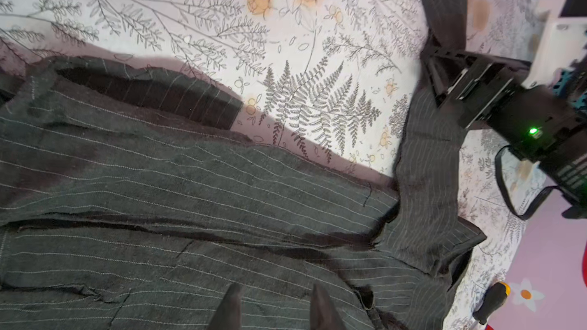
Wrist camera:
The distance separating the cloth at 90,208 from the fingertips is 6.4in.
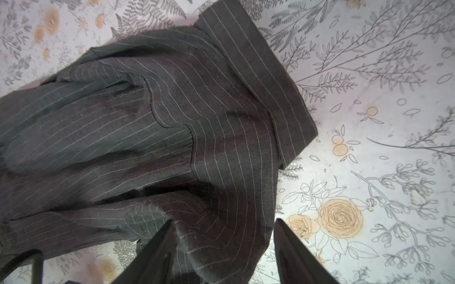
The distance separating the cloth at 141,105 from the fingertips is 6.2in.
